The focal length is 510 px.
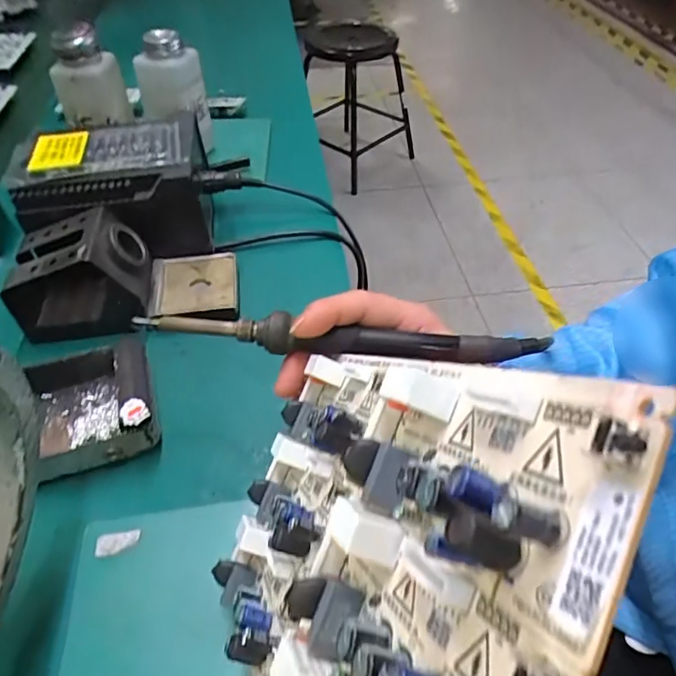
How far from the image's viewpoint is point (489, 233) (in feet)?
5.60

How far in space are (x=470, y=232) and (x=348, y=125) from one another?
85.4 cm

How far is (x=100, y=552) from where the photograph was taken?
28.0cm

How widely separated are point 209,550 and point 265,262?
0.27 metres

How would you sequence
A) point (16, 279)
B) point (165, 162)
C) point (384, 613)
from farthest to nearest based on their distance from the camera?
1. point (165, 162)
2. point (16, 279)
3. point (384, 613)

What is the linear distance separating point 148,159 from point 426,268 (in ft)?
4.12

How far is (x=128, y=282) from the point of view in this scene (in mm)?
372

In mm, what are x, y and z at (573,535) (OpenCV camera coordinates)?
(42, 35, 91)

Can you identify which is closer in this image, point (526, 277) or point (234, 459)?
point (234, 459)

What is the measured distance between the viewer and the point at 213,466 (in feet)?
1.06

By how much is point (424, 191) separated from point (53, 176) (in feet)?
5.36

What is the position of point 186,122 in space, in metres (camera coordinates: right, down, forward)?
(-0.131, -0.185, 0.437)

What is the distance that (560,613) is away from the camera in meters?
0.09

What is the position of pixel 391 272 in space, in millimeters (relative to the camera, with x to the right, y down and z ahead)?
(160, -195, 1517)

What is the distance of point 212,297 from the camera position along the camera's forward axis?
1.334 ft

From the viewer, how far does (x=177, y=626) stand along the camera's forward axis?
0.26 m

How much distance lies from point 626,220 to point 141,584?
6.121ft

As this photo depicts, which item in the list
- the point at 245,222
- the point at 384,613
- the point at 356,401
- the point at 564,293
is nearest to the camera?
the point at 384,613

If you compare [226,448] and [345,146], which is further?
[345,146]

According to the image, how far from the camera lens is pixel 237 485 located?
31.6cm

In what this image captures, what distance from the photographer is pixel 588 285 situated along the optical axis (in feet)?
4.86

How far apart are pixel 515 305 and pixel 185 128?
3.974 feet

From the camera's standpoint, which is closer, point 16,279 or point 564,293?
point 16,279
